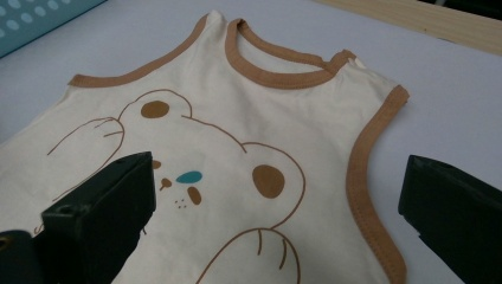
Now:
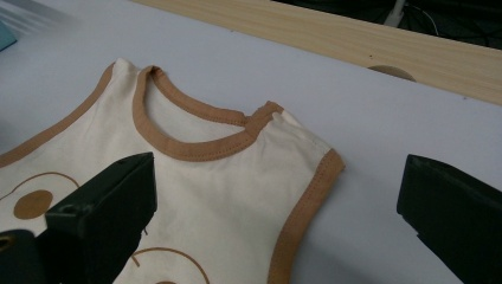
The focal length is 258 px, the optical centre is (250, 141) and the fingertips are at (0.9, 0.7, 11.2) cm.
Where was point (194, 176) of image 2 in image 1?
[282, 100]
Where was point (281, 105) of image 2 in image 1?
[354, 54]
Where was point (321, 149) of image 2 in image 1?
[391, 84]
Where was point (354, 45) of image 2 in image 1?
[410, 19]
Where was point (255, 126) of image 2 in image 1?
[335, 65]
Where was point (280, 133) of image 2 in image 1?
[355, 71]
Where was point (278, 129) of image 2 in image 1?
[354, 68]
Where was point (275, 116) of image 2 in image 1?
[350, 60]
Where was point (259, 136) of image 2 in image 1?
[338, 72]
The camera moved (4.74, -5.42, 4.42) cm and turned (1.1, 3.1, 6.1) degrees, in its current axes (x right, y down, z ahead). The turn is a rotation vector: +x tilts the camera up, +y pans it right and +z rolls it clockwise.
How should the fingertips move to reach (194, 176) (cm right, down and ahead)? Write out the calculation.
Match in image 1: (282, 100)
Lens distortion: small
Corrected for the turn = (282, 100) rotated by (-1.1, -3.1, -6.1) degrees = (264, 103)
Disparity in y = 103 − 176 = -73 px
Pixels from centre = 103 − 141 = -38 px
Depth = (focal length × move down − pixels from centre × move ahead) / disparity = (258 × (-5.42) − (-38) × 4.42) / (-73) = (-1398.36 − (-167.96)) / (-73) = -1230.4 / (-73) = 16.9 cm
Right of the camera = (x − centre x) × depth / focal length = (194 − 250) × 16.9 / 258 = -3.7 cm
Down from the camera = (y − centre y) × depth / focal length = (176 − 141) × 16.9 / 258 = 2.3 cm
Offset = (right, down, depth) − fingertips = (-3.7, 2.3, 16.9) − (0.9, 0.7, 11.2) = (-4.6, 1.6, 5.7) cm
Would the fingertips close on that exact spot? no
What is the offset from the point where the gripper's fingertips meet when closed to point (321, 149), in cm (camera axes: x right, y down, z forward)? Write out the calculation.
Match in image 1: (391, 84)
Lens distortion: small
Corrected for the turn = (391, 84) rotated by (-1.1, -3.1, -6.1) degrees = (367, 77)
Disparity in y = 77 − 149 = -72 px
Pixels from centre = 77 − 141 = -64 px
Depth = (focal length × move down − pixels from centre × move ahead) / disparity = (258 × (-5.42) − (-64) × 4.42) / (-72) = (-1398.36 − (-282.88)) / (-72) = -1115.48 / (-72) = 15.5 cm
Right of the camera = (x − centre x) × depth / focal length = (321 − 250) × 15.5 / 258 = 4.3 cm
Down from the camera = (y − centre y) × depth / focal length = (149 − 141) × 15.5 / 258 = 0.5 cm
Offset = (right, down, depth) − fingertips = (4.3, 0.5, 15.5) − (0.9, 0.7, 11.2) = (3.4, -0.2, 4.3) cm
Would the fingertips close on that exact spot? no
